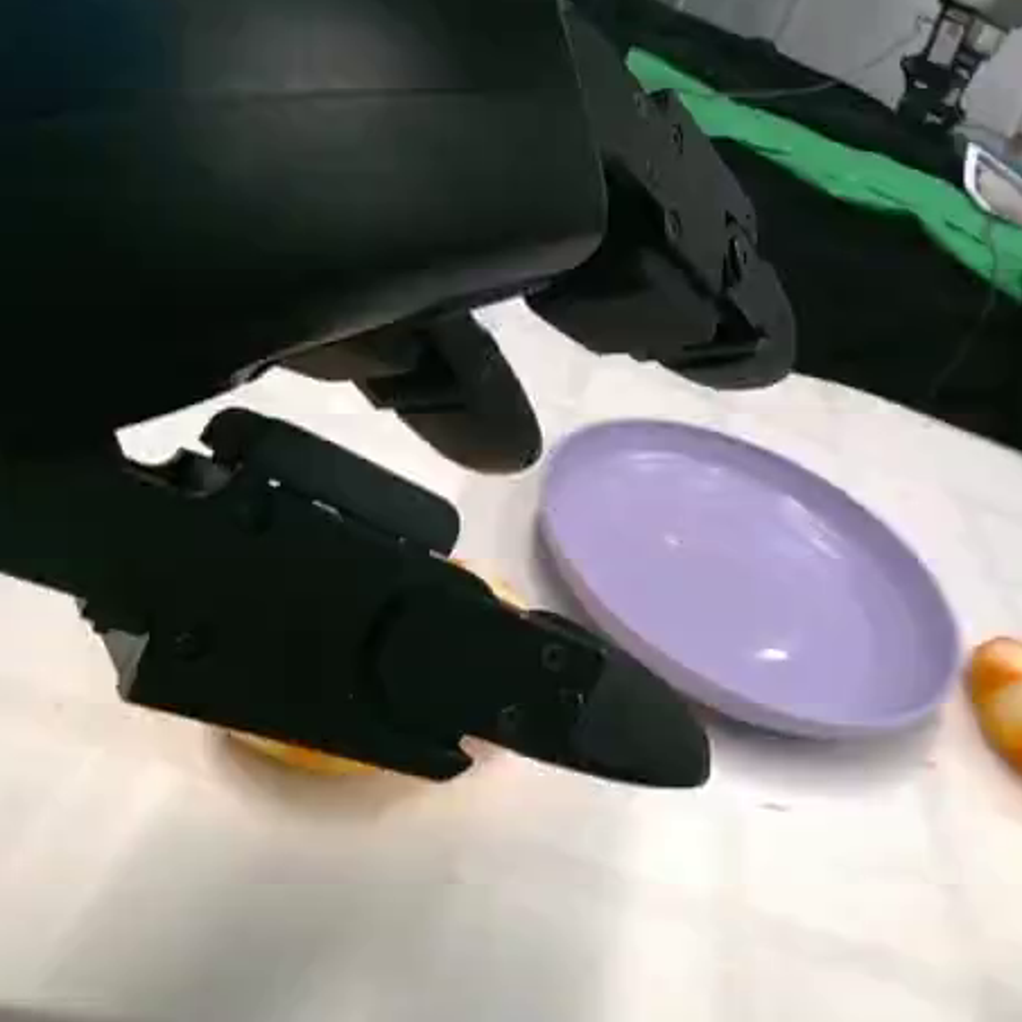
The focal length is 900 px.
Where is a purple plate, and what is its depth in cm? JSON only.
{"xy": [733, 570], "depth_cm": 41.5}
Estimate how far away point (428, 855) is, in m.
0.248
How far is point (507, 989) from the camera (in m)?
0.226
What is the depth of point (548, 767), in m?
0.287
